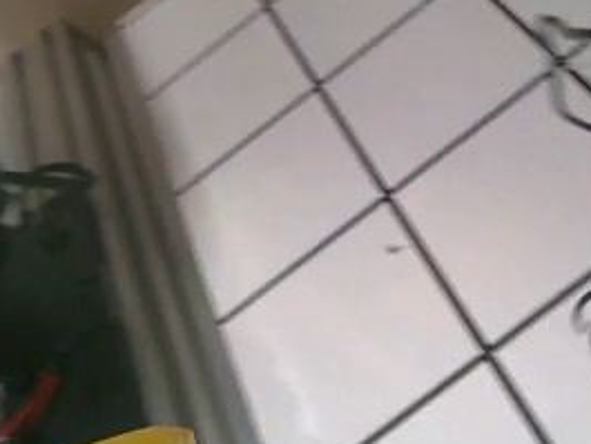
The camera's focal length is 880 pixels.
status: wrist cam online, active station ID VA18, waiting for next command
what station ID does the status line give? The active station ID is VA18.
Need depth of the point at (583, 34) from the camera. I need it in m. around 0.386 m
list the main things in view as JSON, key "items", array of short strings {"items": ["white surface with dark grid lines", "grey ridged strip", "dark object at left", "red piece at lower left", "yellow piece at bottom edge", "dark thin curved shapes at right edge"]}
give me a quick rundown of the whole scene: Blurry, tilted view of a white surface divided into squares by dark lines, with a small dark mark on one of them. A grey ridged strip runs down its left side, with something dark beyond it and bits of red and yellow low in the frame. Thin dark curved shapes poke in at the right edge.
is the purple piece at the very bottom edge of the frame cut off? The piece at the bottom edge is yellow, not purple, and yes, it's cut off by the frame.
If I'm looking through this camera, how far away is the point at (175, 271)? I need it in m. around 0.458 m
